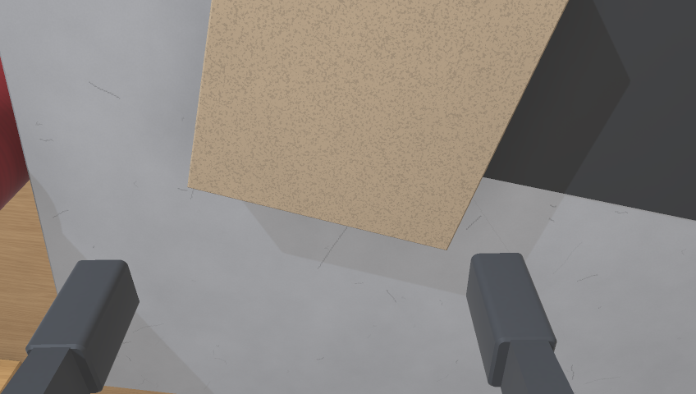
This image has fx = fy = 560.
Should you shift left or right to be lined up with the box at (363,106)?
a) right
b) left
a) right
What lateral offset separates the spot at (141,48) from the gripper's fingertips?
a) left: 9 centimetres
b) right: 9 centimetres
a) left: 9 centimetres
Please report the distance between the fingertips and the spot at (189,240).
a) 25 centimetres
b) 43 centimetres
a) 25 centimetres
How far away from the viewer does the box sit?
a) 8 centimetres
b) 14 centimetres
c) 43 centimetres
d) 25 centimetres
d) 25 centimetres
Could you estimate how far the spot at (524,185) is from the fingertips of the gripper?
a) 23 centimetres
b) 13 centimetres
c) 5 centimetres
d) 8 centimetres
a) 23 centimetres
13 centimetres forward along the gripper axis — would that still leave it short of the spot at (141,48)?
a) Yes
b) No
a) Yes
